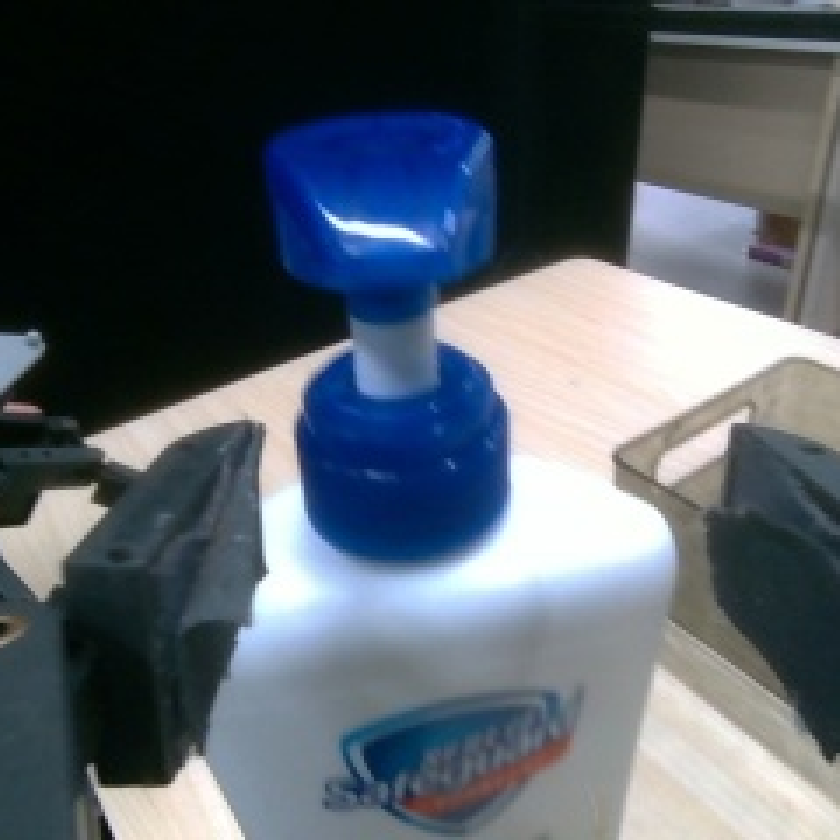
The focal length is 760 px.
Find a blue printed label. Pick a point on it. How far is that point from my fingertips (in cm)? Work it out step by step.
Where the fingertips would meet: at (478, 478), depth ≈ 11.2 cm
Blue printed label: at (460, 768), depth ≈ 14.0 cm
Ahead = object depth − fingertip depth = 14.0 − 11.2 = 2.8 cm
Right of the fingertips ≈ -0.1 cm
Down from the fingertips ≈ 5.6 cm
Distance = √(ahead² + right² + down²) = √(2.8² + (-0.1)² + 5.6²) = 6.3 cm
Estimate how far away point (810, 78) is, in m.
1.562
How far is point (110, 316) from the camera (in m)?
1.313
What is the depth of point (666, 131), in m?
1.877
